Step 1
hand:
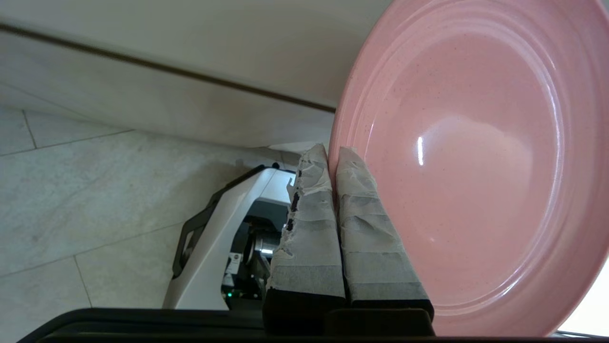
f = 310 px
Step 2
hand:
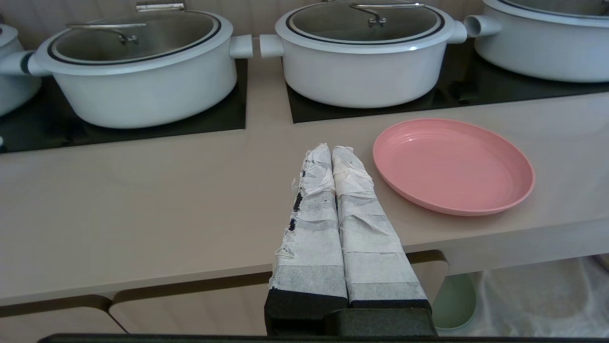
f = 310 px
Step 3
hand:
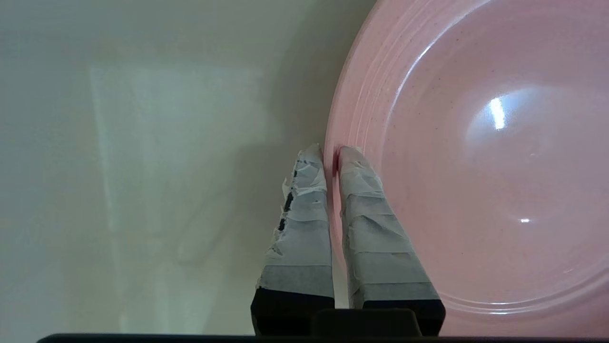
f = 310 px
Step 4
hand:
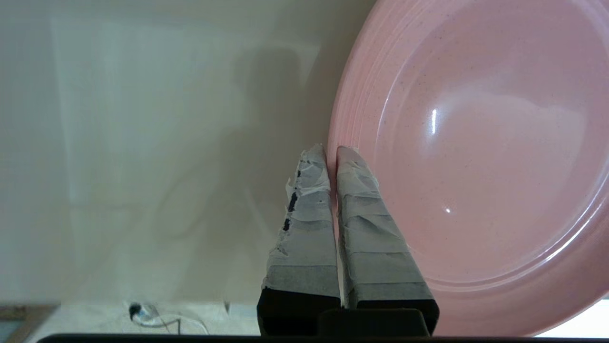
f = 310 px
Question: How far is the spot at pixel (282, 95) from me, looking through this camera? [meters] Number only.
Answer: 0.150

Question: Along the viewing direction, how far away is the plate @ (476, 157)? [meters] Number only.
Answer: 0.185

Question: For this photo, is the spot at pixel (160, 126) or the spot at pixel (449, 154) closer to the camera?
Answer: spot at pixel (160, 126)

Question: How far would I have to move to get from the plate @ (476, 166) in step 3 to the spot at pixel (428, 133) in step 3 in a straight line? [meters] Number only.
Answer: 0.037

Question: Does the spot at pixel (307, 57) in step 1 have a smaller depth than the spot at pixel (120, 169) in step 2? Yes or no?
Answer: yes

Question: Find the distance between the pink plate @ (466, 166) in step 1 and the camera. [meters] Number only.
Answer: 0.177

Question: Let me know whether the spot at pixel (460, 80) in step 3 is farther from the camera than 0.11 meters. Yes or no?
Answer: yes

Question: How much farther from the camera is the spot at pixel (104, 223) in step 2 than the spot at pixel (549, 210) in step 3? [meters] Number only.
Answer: 0.197

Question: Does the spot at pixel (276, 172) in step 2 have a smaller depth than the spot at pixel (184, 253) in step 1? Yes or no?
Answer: yes

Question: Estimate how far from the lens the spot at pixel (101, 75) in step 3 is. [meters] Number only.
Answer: 0.133

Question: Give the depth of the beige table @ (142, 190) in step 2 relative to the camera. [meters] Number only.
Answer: 0.421

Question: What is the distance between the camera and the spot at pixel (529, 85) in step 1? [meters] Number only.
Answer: 0.178

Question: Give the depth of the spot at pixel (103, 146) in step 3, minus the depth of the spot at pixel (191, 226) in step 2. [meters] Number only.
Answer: -0.229

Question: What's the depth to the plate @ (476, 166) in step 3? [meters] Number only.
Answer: 0.179

